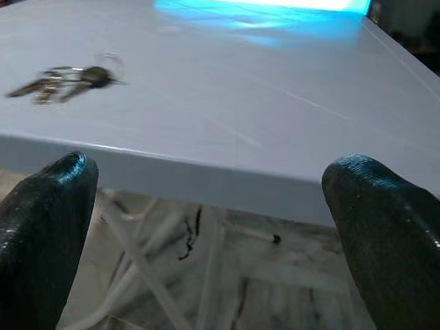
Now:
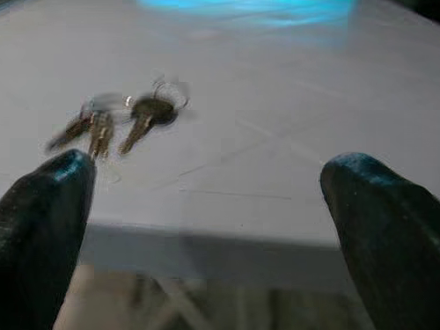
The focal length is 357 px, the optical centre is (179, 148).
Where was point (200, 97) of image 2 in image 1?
[139, 71]
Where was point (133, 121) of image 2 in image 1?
[78, 82]
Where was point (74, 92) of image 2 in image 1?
[45, 63]
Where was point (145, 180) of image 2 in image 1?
[69, 117]
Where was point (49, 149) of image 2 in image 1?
[12, 95]
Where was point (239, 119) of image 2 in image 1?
[160, 87]
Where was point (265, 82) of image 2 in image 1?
[198, 65]
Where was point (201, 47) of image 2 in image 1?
[164, 39]
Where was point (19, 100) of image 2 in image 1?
[3, 66]
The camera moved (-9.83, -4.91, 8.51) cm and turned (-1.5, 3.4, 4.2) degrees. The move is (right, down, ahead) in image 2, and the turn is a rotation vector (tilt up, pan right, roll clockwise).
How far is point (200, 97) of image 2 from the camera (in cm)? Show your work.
Same point in image 1: (139, 71)
Lens distortion: small
Corrected for the turn = (139, 71) rotated by (1.5, -3.4, -4.2) degrees = (111, 64)
Parallax in x = 111 - 200 = -89 px
Pixels from centre = 111 - 179 = -68 px
Depth = (focal length · move right - pixels from centre · move ahead) / parallax = (357 · (-9.83) - (-68) · 8.51) / (-89) = (-3509.31 - (-578.68)) / (-89) = -2930.63 / (-89) = 32.9 cm
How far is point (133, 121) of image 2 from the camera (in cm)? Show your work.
Same point in image 1: (78, 82)
Lens distortion: small
Corrected for the turn = (78, 82) rotated by (1.5, -3.4, -4.2) degrees = (49, 79)
Parallax in x = 49 - 133 = -84 px
Pixels from centre = 49 - 179 = -130 px
Depth = (focal length · move right - pixels from centre · move ahead) / parallax = (357 · (-9.83) - (-130) · 8.51) / (-84) = (-3509.31 - (-1106.3)) / (-84) = -2403.01 / (-84) = 28.6 cm
